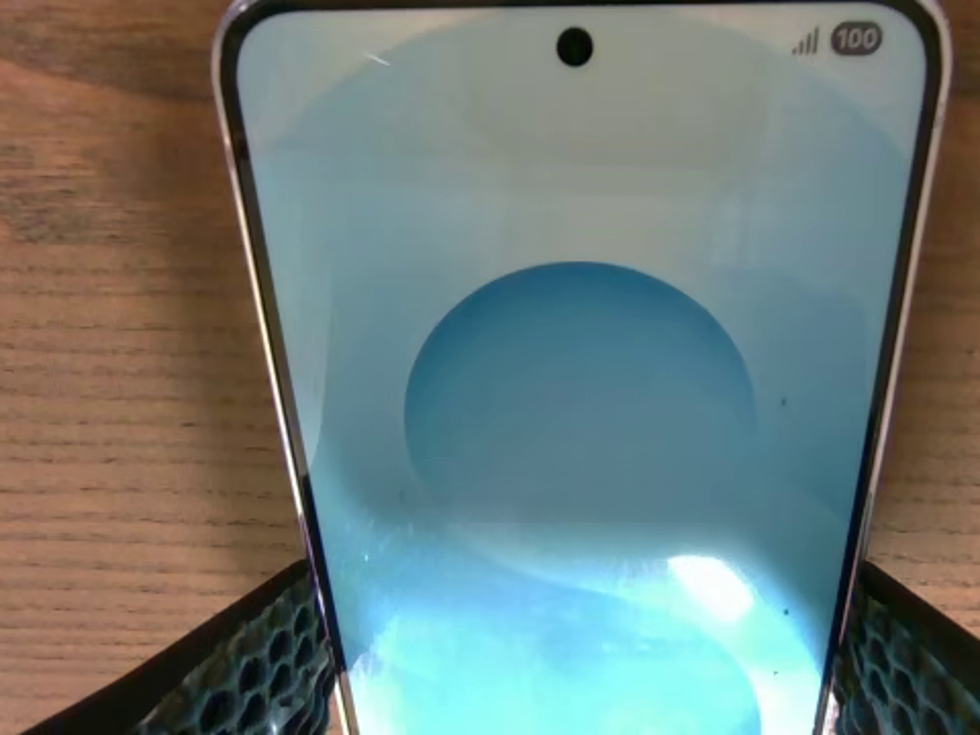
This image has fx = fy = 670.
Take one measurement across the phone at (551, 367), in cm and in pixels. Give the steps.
Real size ~ 6.8 cm
Edges: (270, 367), (895, 367)
Size in the image = 895 - 270 = 625 px
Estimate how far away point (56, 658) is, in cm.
10.0
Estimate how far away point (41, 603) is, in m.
0.096
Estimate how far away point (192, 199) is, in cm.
7.4
